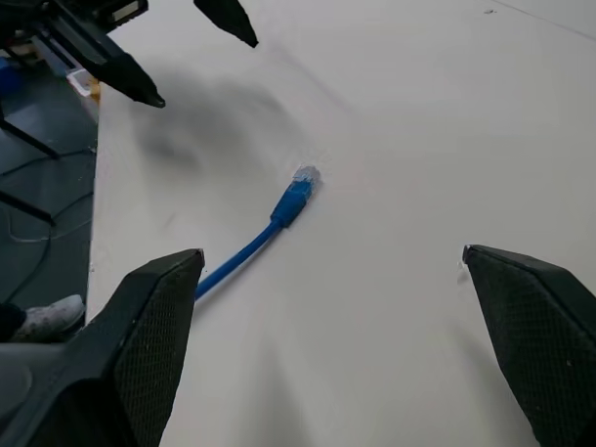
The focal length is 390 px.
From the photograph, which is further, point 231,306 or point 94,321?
point 231,306

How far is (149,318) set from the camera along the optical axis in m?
0.067

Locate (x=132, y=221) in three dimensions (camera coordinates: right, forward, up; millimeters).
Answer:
(-94, 218, 1)

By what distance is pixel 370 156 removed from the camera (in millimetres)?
225

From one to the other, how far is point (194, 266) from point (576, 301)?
8.0cm

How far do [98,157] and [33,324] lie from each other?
986mm

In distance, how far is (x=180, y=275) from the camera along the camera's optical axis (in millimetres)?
85

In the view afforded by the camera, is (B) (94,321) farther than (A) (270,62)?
No

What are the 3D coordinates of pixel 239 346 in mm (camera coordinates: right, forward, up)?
(-23, 154, -49)

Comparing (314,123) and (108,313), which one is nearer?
(108,313)

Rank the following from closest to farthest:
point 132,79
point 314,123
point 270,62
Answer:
point 132,79, point 314,123, point 270,62

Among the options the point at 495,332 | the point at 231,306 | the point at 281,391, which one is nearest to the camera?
the point at 495,332

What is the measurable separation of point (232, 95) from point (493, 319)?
0.854ft

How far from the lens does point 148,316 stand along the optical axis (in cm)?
6.7

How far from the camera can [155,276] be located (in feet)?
0.250

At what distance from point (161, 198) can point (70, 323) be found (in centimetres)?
106.0

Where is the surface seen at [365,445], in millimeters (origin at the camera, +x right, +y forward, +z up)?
(22, 121, -70)

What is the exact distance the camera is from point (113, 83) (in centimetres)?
20.7

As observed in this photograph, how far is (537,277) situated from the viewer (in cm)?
7.4

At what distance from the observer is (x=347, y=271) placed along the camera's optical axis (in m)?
0.172

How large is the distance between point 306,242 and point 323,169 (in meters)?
0.055

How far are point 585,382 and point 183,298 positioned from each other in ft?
0.250

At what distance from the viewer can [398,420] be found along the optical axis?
0.122 metres
